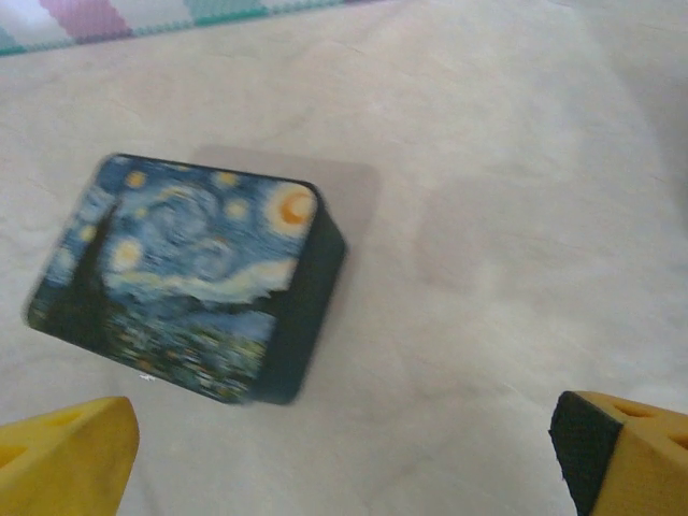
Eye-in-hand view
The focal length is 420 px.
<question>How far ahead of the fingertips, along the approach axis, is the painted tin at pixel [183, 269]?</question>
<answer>~5.9 inches</answer>
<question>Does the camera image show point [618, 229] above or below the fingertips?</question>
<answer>above</answer>
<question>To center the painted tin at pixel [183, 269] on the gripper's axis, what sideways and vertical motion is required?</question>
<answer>left: 3.7 inches and down: 1.6 inches</answer>
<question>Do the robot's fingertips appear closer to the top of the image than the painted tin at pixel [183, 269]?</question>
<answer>no</answer>
